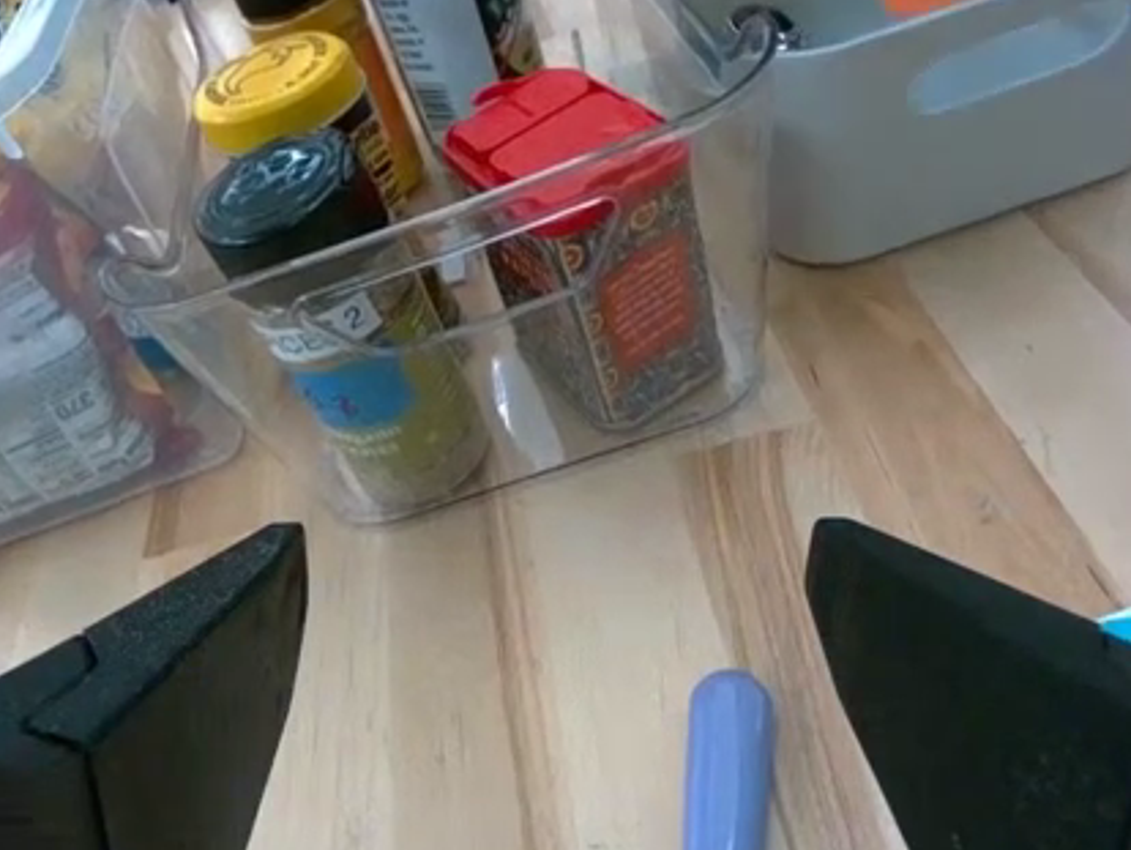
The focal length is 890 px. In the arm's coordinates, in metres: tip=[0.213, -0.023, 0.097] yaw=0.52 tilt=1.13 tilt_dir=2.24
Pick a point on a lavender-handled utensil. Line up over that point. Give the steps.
Lavender-handled utensil: pixel (728, 774)
Spot straight below the gripper: (682, 832)
Error right in the picture ≈ 0.012 m
Error up in the picture ≈ 0.009 m
Picture right, in the arm's axes = (cos(yaw), sin(yaw)) = (cos(0.52), sin(0.52)) = (0.868, 0.497)
Picture up, in the arm's axes = (-sin(yaw), cos(yaw)) = (-0.497, 0.868)
Move = error right · picture right + error up · picture up = 0.012 · (0.868, 0.497) + 0.009 · (-0.497, 0.868) = (0.006, 0.014) m
Target = tip + move = (0.213, -0.023) + (0.006, 0.014) = (0.219, -0.009) m
Distance to move = √(0.006² + 0.014²) = 0.015 m
Lined up before the move (within 0.02 m)? 0.015 < 0.02, so yes
